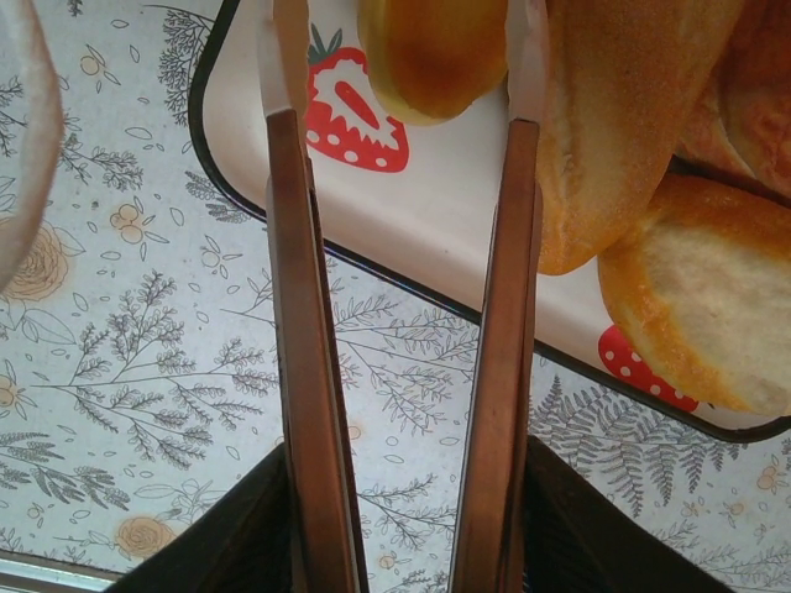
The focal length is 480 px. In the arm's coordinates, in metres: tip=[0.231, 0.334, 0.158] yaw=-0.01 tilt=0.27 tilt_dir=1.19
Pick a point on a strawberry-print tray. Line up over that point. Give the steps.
Strawberry-print tray: pixel (408, 194)
Where the gripper would land: (374, 301)
Offset right in the picture ~ 0.017 m
Offset up in the picture ~ 0.051 m
Picture right, in the arm's axes = (cos(yaw), sin(yaw)) = (cos(-0.01), sin(-0.01)) = (1.000, -0.010)
Picture up, in the arm's axes = (-sin(yaw), cos(yaw)) = (0.010, 1.000)
Move = offset right * picture right + offset up * picture up = 0.017 * (1.000, -0.010) + 0.051 * (0.010, 1.000) = (0.018, 0.051) m
Target = tip + move = (0.231, 0.334) + (0.018, 0.051) = (0.249, 0.385) m
Distance to move = sqrt(0.018**2 + 0.051**2) = 0.054 m
Lined up to begin with (within 0.02 m)? 0.054 >= 0.02, so no
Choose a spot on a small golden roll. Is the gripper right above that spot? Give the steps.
Small golden roll: pixel (696, 281)
Where the gripper would land: (374, 301)
Offset right in the picture ~ 0.133 m
Offset up in the picture ~ 0.013 m
Picture right, in the arm's axes = (cos(yaw), sin(yaw)) = (cos(-0.01), sin(-0.01)) = (1.000, -0.010)
Picture up, in the arm's axes = (-sin(yaw), cos(yaw)) = (0.010, 1.000)
Move = offset right * picture right + offset up * picture up = 0.133 * (1.000, -0.010) + 0.013 * (0.010, 1.000) = (0.133, 0.012) m
Target = tip + move = (0.231, 0.334) + (0.133, 0.012) = (0.364, 0.346) m
Distance to move = sqrt(0.133**2 + 0.012**2) = 0.134 m
Lined up (within 0.02 m)? 0.134 >= 0.02, so no
